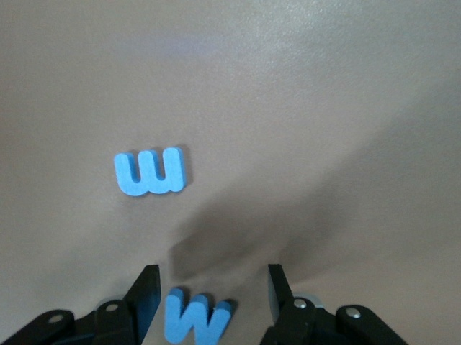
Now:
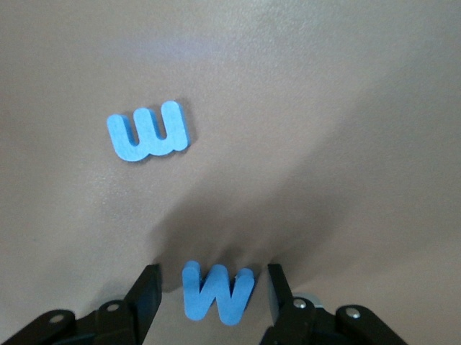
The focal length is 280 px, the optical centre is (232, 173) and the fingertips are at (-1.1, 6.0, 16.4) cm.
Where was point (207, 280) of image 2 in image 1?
[187, 309]
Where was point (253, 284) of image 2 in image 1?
[229, 316]
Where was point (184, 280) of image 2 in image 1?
[167, 307]
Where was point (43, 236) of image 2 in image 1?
[45, 247]
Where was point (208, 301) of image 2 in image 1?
[186, 328]
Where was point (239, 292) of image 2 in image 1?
[215, 323]
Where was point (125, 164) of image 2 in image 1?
[126, 196]
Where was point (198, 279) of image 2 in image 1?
[179, 306]
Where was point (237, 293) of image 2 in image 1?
[213, 324]
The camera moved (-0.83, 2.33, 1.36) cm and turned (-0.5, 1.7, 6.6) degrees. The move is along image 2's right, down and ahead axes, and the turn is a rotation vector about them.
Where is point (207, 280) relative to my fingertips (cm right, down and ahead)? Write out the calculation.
Match in image 1: (187, 309)
Lens distortion: small
With the camera's turn undone = (187, 309) rotated by (0.5, -1.7, -6.6) degrees = (194, 311)
Disparity in y = 311 - 280 = 31 px
Pixels from centre = 311 - 173 = 138 px
Depth = (focal length * move down - pixels from centre * move ahead) / disparity = (280 * 2.33 - 138 * 1.36) / 31 = (652.4 - 187.68) / 31 = 464.72 / 31 = 15.0 cm
Right of the camera = (x - centre x) * depth / focal length = (207 - 232) * 15.0 / 280 = -1.3 cm
Down from the camera = (y - centre y) * depth / focal length = (280 - 173) * 15.0 / 280 = 5.7 cm
Offset = (right, down, depth) - fingertips = (-1.3, 5.7, 15.0) - (-1.1, 6.0, 16.4) = (-0.2, -0.3, -1.4) cm
Between the fingers? yes
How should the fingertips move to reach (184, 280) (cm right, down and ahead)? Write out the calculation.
Match in image 1: (167, 307)
Lens distortion: small
With the camera's turn undone = (167, 307) rotated by (0.5, -1.7, -6.6) degrees = (174, 312)
Disparity in y = 312 - 280 = 32 px
Pixels from centre = 312 - 173 = 139 px
Depth = (focal length * move down - pixels from centre * move ahead) / disparity = (280 * 2.33 - 139 * 1.36) / 32 = (652.4 - 189.04) / 32 = 463.36 / 32 = 14.5 cm
Right of the camera = (x - centre x) * depth / focal length = (184 - 232) * 14.5 / 280 = -2.5 cm
Down from the camera = (y - centre y) * depth / focal length = (280 - 173) * 14.5 / 280 = 5.5 cm
Offset = (right, down, depth) - fingertips = (-2.5, 5.5, 14.5) - (-1.1, 6.0, 16.4) = (-1.4, -0.5, -1.9) cm
Between the fingers? yes
